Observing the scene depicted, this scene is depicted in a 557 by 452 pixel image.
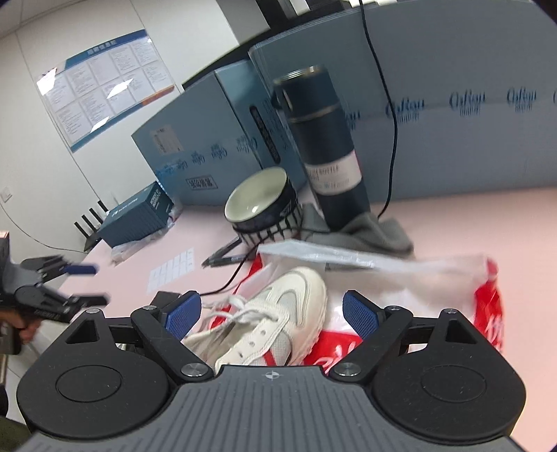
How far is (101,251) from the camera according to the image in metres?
0.837

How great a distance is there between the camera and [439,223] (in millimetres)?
294

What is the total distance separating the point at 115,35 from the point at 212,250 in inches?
98.93

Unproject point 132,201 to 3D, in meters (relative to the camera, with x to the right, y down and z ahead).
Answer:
(-0.389, -0.090, 0.668)

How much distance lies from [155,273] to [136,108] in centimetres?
204.2

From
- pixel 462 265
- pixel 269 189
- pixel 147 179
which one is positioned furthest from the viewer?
pixel 147 179

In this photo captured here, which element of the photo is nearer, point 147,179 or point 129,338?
point 129,338

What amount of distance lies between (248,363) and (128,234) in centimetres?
62.5

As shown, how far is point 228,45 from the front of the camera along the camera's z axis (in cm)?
257.0

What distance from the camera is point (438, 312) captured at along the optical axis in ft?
0.660

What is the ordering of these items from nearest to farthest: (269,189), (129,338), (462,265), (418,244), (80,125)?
(129,338)
(462,265)
(418,244)
(269,189)
(80,125)

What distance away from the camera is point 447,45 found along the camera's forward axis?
188 mm

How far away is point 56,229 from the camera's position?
1.467 m

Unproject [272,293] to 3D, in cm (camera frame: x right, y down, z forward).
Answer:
(0.3, 6.2, 25.9)

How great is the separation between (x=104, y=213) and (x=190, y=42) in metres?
2.036

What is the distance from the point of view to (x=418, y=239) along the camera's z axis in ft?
0.964

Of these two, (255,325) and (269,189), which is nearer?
(255,325)

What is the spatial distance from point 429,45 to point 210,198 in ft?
1.905

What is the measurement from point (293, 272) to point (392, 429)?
0.247 m

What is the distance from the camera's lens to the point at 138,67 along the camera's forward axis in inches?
71.82

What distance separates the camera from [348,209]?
316mm

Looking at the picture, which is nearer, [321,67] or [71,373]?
[71,373]

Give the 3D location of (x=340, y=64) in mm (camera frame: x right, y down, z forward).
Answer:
(88, -208, 265)
